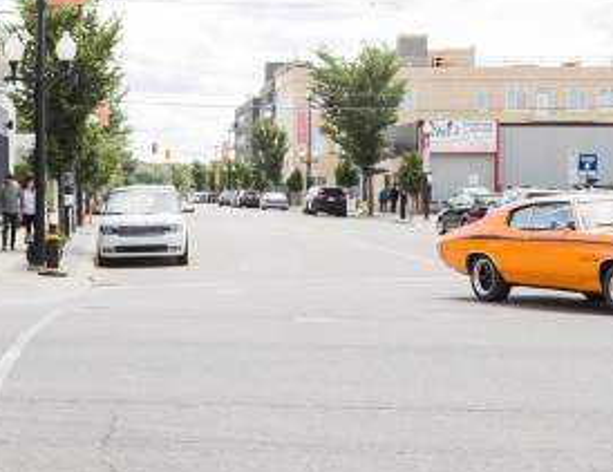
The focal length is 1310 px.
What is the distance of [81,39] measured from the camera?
34.2 meters

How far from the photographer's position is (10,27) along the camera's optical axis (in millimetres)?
27475

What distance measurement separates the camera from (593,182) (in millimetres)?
56770

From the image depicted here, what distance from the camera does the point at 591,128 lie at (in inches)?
2788

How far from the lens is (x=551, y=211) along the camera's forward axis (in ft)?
54.9

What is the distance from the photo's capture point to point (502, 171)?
228 feet

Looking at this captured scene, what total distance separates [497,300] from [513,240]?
3.09 feet

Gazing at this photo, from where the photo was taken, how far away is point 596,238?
15880 millimetres

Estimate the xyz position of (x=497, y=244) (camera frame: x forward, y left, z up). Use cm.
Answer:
(1710, -243, -11)

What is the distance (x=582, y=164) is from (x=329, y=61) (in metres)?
28.3

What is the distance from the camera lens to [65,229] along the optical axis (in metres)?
36.6

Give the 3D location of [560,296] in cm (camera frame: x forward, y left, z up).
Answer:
(1868, -350, -83)

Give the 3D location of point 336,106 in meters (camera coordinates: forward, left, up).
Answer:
(78.34, -1.77, 7.75)

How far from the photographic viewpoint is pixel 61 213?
1292 inches

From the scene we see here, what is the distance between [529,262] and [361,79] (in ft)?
203
